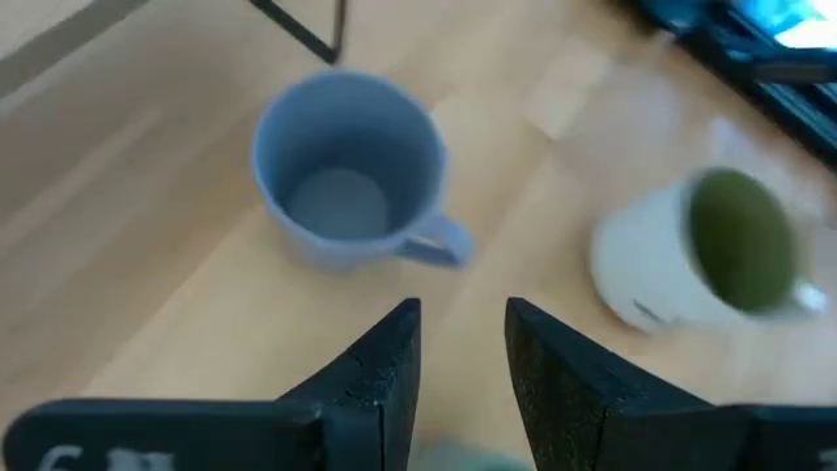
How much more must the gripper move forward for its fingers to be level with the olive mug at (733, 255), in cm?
18.2
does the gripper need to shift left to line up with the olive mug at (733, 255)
No.
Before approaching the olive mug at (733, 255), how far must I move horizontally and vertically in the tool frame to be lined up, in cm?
21.1 to the right, 5.8 down
